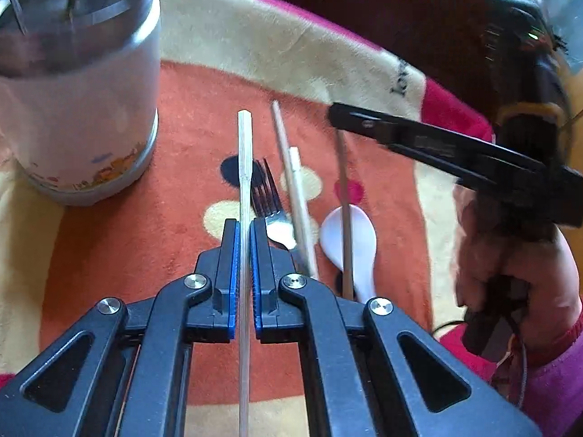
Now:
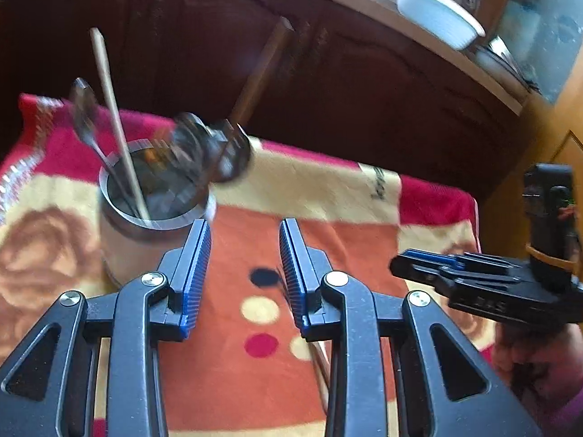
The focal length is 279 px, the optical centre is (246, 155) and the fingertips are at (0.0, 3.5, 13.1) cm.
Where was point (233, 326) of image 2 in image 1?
[190, 238]
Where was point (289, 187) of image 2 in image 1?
[288, 54]
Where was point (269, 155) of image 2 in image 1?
[266, 10]
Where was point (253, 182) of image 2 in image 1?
[239, 39]
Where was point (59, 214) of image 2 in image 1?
out of view
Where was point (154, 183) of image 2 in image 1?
out of view
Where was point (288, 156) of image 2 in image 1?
[291, 14]
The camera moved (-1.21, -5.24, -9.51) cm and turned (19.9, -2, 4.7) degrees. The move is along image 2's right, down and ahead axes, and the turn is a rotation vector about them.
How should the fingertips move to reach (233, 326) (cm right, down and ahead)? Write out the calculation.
In image 1: (190, 238)
Lens distortion: too large to triangulate
Depth ≈ 23.9 cm
Right of the camera ≈ -1.3 cm
Down from the camera ≈ 17.0 cm
Offset = (right, down, depth) - fingertips = (-1.3, 17.0, 23.9) - (0.0, 3.5, 13.1) = (-1.3, 13.5, 10.8) cm
Between the fingers? no
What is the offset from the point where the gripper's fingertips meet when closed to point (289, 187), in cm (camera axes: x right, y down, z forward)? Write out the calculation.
In image 1: (288, 54)
Lens distortion: too large to triangulate
Depth ≈ 36.9 cm
Right of the camera ≈ 5.8 cm
Down from the camera ≈ 4.4 cm
Offset = (right, down, depth) - fingertips = (5.8, 4.4, 36.9) - (0.0, 3.5, 13.1) = (5.8, 0.9, 23.8) cm
Between the fingers? no
